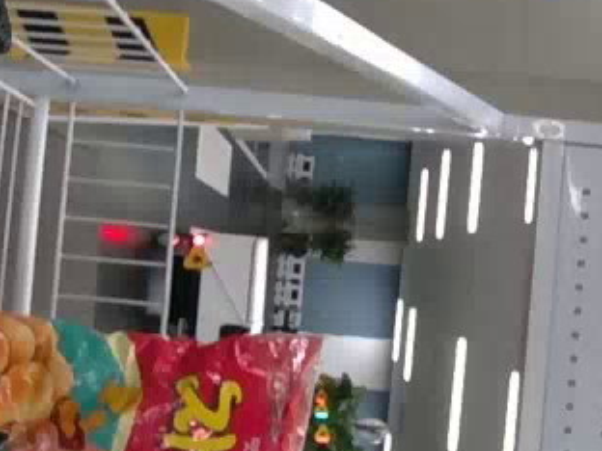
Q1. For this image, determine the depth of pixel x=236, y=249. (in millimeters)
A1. ~4867 millimeters

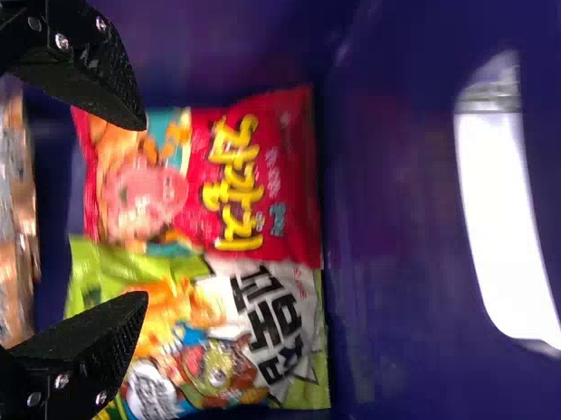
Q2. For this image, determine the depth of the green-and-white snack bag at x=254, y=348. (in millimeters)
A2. ~315 millimeters

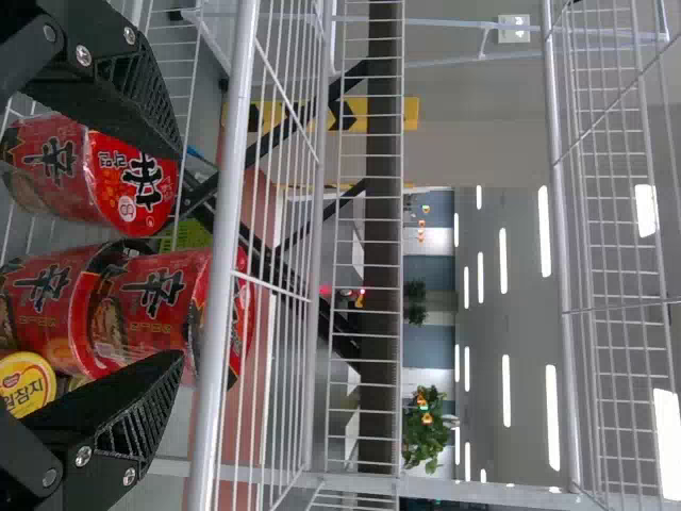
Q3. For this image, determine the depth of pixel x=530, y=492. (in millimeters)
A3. ~412 millimeters

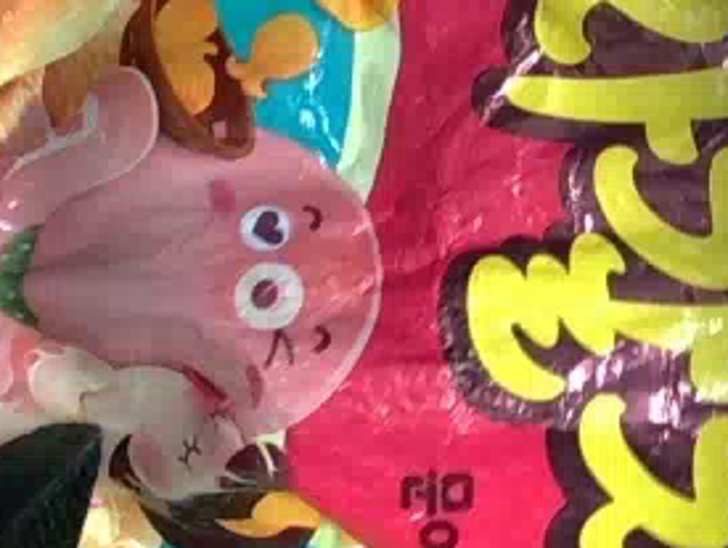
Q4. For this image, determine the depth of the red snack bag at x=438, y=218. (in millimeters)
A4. ~171 millimeters

